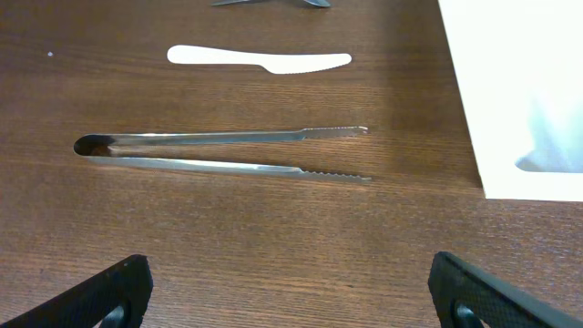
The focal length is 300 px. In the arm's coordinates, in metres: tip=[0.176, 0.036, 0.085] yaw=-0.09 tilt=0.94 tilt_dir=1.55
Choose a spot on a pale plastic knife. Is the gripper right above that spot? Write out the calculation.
Pale plastic knife: at (282, 64)
Where the gripper would land: (306, 293)
Error right in the image ≈ -0.018 m
Error up in the image ≈ 0.192 m
Image right, in the arm's axes = (cos(yaw), sin(yaw)) = (cos(-0.09), sin(-0.09)) = (0.996, -0.090)
Image up, in the arm's axes = (-sin(yaw), cos(yaw)) = (0.090, 0.996)
Move = error right × image right + error up × image up = -0.018 × (0.996, -0.090) + 0.192 × (0.090, 0.996) = (-0.001, 0.193) m
Goal = tip + move = (0.176, 0.036) + (-0.001, 0.193) = (0.175, 0.229) m
Length of the move = √((-0.001)² + 0.193²) = 0.193 m
Lined up (within 0.02 m)? 0.193 ≥ 0.02, so no
